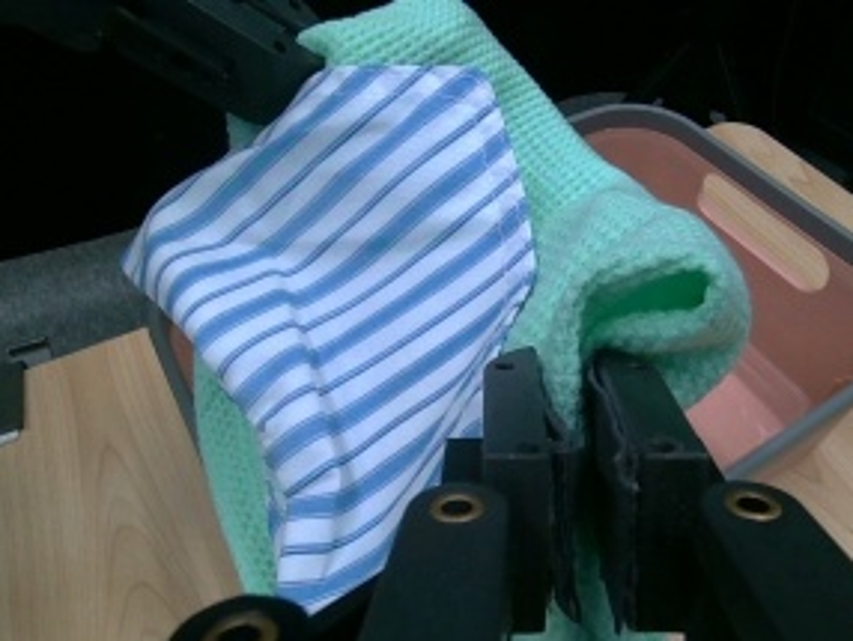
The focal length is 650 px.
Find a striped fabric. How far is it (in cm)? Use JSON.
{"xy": [332, 260], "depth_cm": 15.5}
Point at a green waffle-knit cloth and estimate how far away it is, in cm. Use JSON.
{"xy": [639, 290], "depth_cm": 10.3}
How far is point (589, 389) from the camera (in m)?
0.099
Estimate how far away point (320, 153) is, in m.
0.153
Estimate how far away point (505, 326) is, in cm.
13.2
